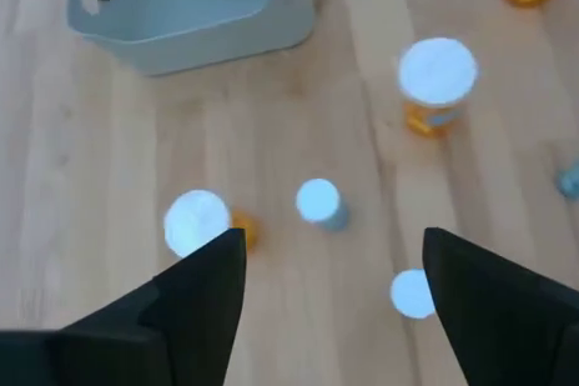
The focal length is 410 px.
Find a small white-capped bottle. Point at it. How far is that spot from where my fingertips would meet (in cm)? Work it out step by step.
Where the fingertips would meet: at (337, 248), depth ≈ 11.0 cm
Small white-capped bottle: at (412, 295), depth ≈ 22.1 cm
Forward = object depth - fingertip depth = 22.1 - 11.0 = 11.1 cm
Right of the fingertips ≈ 5.1 cm
Down from the fingertips ≈ 4.5 cm
Distance = √(forward² + right² + down²) = √(11.1² + 5.1² + 4.5²) = 13.0 cm
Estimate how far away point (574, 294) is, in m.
0.07
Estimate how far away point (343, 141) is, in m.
0.32
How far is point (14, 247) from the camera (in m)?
0.37
